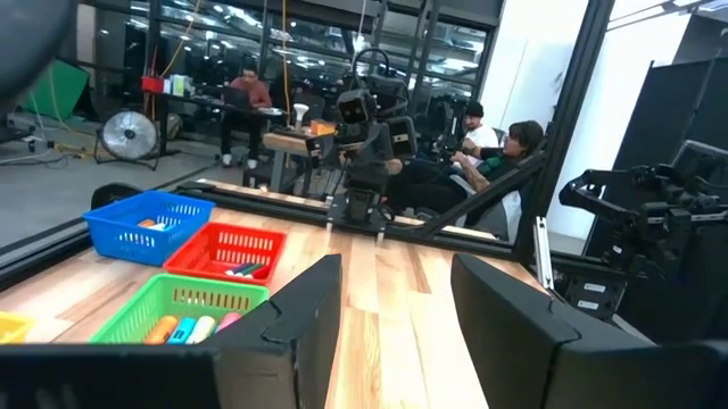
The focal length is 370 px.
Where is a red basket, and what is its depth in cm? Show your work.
Pixel: (225, 245)
Opposite edges: (183, 246), (277, 260)
Size in pixels = sqrt((277 - 183)**2 + (260 - 246)**2) = 95 px
Actual size ~ 13.1 cm
Distance from the camera = focal length * actual size / size in pixels = 370 * 13.1 / 95 = 51.0 cm
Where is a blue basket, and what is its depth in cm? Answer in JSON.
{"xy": [127, 242], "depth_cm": 47.1}
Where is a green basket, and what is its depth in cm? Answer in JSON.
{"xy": [178, 295], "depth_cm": 36.6}
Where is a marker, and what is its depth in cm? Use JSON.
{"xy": [206, 324], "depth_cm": 35.7}
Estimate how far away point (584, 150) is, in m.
3.514
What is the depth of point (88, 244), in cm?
49.6
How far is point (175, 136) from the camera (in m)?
4.634
